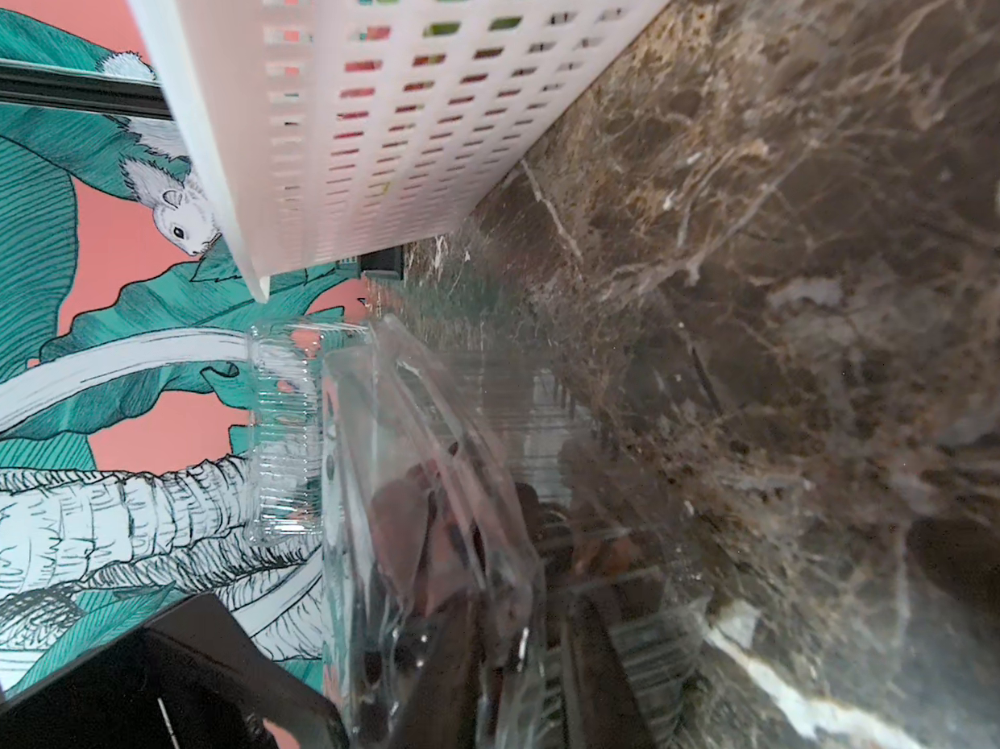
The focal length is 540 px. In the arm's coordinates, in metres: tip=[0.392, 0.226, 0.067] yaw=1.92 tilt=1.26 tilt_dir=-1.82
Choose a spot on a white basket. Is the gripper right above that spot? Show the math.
White basket: at (352, 125)
Going straight down, the gripper lands at: (753, 581)
Gap right in the picture: about -0.040 m
Gap up in the picture: about 0.095 m
Picture right, in the arm's axes = (cos(yaw), sin(yaw)) = (cos(1.92), sin(1.92)) = (-0.342, 0.940)
Picture up, in the arm's axes = (-sin(yaw), cos(yaw)) = (-0.940, -0.342)
Move = gap right * picture right + gap up * picture up = -0.040 * (-0.342, 0.940) + 0.095 * (-0.940, -0.342) = (-0.076, -0.070) m
Target = tip + move = (0.392, 0.226) + (-0.076, -0.070) = (0.316, 0.156) m
Distance to move = sqrt((-0.076)^2 + (-0.070)^2) = 0.103 m
Lined up (within 0.02 m)? 0.103 >= 0.02, so no
